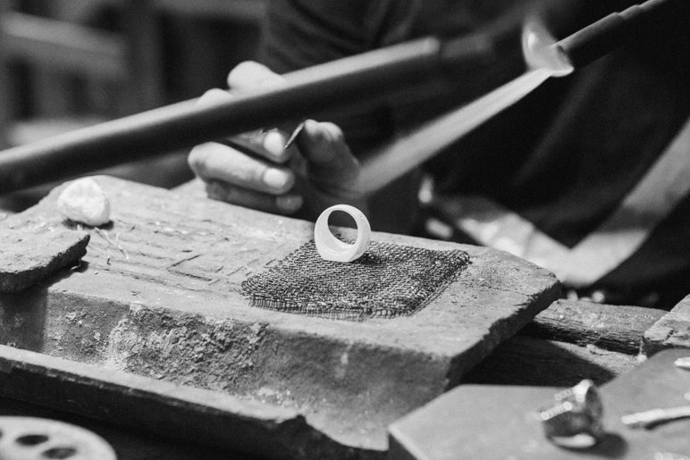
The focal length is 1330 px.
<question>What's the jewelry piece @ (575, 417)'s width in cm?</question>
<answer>2.0 centimetres</answer>
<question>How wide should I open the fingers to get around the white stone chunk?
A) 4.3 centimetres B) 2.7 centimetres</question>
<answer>B)</answer>
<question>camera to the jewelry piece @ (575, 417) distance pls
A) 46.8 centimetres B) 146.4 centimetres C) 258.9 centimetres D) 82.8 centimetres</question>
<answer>A)</answer>
